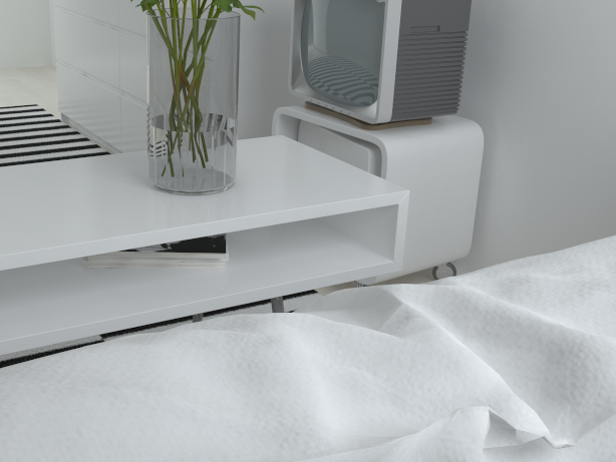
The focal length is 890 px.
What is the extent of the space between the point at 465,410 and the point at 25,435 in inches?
5.5

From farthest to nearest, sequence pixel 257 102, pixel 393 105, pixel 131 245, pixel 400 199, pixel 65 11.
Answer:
1. pixel 65 11
2. pixel 257 102
3. pixel 393 105
4. pixel 400 199
5. pixel 131 245

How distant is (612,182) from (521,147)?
0.94 feet

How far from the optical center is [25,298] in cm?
145

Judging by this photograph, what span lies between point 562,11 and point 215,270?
3.67 feet

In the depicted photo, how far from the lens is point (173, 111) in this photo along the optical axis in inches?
59.4

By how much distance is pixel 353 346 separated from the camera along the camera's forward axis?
314 millimetres

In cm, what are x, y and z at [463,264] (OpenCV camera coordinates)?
(44, 9, 259)

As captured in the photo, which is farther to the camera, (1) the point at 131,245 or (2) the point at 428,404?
(1) the point at 131,245

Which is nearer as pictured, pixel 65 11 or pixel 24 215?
pixel 24 215

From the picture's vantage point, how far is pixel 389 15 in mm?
2090

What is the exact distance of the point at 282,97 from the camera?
2.91 m

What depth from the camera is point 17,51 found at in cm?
539

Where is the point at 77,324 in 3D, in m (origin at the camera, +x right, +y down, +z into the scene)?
(-0.36, 0.15, 1.37)

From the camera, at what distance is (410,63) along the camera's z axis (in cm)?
217

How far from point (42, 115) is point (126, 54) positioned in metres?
1.11

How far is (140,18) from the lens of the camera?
10.4ft

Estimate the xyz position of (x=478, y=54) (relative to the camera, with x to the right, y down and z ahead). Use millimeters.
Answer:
(451, -471, 2416)

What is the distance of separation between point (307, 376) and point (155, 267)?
1337 millimetres

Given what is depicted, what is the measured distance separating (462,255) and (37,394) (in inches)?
90.9

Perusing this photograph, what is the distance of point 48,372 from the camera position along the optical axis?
0.80 feet

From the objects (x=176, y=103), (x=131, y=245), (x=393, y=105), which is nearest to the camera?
(x=131, y=245)

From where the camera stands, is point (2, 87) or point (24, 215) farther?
point (2, 87)
